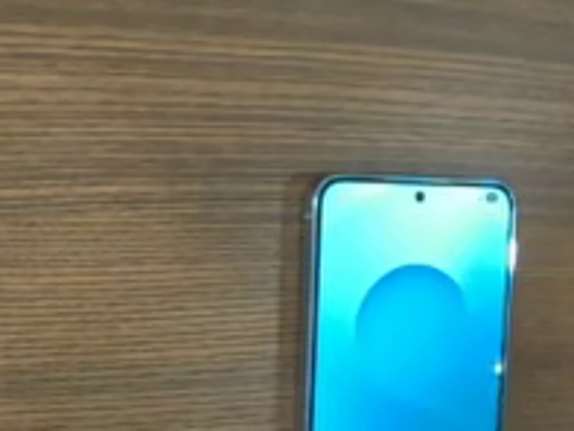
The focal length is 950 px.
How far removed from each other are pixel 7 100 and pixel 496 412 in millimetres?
181

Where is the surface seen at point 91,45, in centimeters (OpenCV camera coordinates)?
(-5.4, -4.7, 26.2)

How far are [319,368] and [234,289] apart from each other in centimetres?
3.5

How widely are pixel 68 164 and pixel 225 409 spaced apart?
3.37 inches

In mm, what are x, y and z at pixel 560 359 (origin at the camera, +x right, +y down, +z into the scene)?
(92, 50, 335)

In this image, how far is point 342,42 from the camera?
0.976 feet

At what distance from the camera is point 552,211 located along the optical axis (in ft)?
1.09

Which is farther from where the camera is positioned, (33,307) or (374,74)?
(374,74)

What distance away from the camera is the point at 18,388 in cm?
25.0

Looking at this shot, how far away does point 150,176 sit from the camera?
0.883 ft

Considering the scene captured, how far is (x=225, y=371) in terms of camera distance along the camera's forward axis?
10.95 inches

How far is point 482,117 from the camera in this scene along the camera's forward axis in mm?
320

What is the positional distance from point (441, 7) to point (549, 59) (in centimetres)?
4.5

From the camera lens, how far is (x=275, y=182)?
287 mm

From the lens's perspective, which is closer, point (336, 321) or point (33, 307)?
point (33, 307)

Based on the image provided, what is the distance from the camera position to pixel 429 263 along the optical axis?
0.984 feet

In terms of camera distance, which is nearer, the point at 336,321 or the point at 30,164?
the point at 30,164

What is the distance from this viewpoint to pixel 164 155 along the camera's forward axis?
27.1 centimetres

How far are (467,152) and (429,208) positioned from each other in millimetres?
29

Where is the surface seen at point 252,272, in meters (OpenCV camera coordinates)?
(-0.011, 0.017, 0.283)

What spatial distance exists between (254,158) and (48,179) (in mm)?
63
